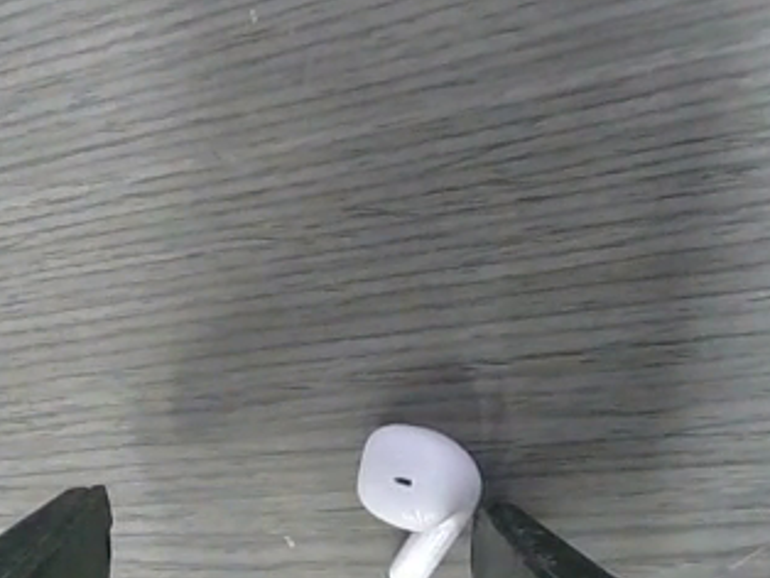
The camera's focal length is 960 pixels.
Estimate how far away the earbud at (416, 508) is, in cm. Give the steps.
Actual span ≈ 1.8 cm
Endpoints: (361, 470), (457, 538)
Span in the image = sqrt((457 - 361)^2 + (538 - 470)^2) = 118 px
Depth = focal length * actual span / span in the image = 960 * 1.8 / 118 = 14.6 cm
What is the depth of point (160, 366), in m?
0.156
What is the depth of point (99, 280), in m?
0.152
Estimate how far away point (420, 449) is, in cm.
13.9
